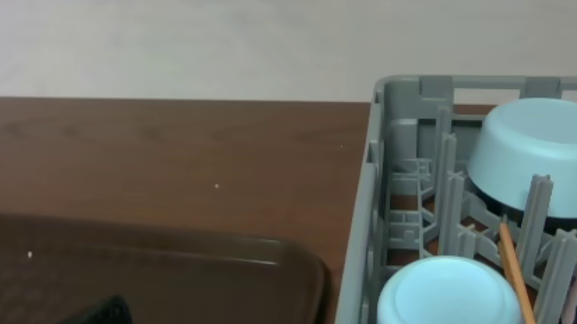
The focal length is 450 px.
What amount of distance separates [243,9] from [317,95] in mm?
143

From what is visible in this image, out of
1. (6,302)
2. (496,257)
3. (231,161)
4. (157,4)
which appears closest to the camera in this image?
(496,257)

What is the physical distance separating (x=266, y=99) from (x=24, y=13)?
0.349 meters

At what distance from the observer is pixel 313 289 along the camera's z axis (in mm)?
317

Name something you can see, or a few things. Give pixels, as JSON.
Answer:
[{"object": "chopstick", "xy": [530, 321]}, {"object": "rack wall", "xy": [387, 196]}]

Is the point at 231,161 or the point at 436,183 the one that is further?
the point at 231,161

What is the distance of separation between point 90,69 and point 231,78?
209 millimetres

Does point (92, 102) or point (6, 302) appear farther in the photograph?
point (92, 102)

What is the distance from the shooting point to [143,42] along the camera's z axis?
25.02 inches

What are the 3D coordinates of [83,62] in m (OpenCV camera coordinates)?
(-0.285, -0.140, 0.674)

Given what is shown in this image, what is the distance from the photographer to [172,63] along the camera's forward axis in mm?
640

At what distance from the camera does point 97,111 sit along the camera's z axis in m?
0.651

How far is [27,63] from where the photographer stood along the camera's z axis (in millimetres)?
699

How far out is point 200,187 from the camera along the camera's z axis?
460 millimetres

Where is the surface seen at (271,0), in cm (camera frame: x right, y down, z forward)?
(-1.9, -19.9, 56.5)

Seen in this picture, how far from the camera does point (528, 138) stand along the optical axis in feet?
0.967

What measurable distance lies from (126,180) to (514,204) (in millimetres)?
370

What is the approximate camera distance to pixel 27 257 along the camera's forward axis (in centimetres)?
38.8
